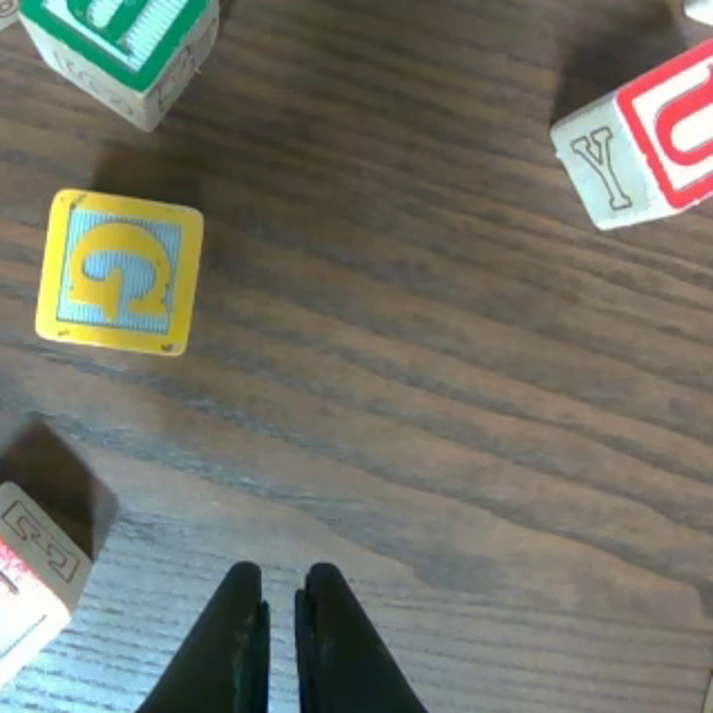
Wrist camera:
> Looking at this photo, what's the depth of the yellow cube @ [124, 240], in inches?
6 inches, roughly.
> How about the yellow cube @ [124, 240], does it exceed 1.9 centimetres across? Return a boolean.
True
